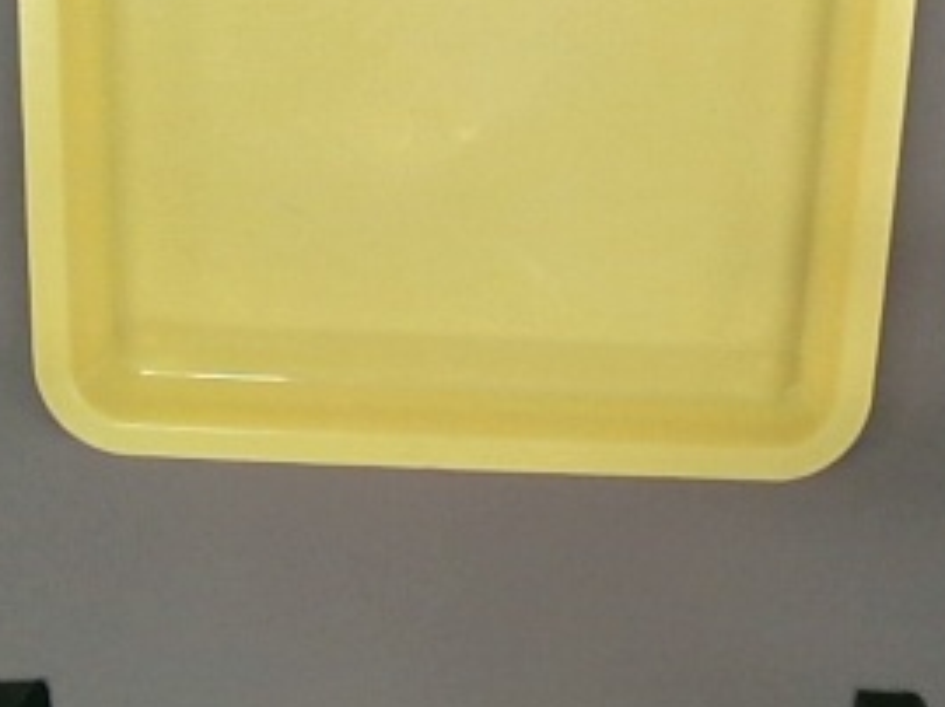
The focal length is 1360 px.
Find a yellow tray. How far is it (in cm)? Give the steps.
Location: (460, 103)
Edge pixels: (25, 105), (899, 144)
Size in pixels = sqrt((899 - 25)^2 + (144 - 105)^2) = 875 px
True size ≈ 33.1 cm
Distance = focal length * true size / size in pixels = 1360 * 33.1 / 875 = 51.4 cm
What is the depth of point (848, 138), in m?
0.524
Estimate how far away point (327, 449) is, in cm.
54.4
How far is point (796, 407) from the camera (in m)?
0.559
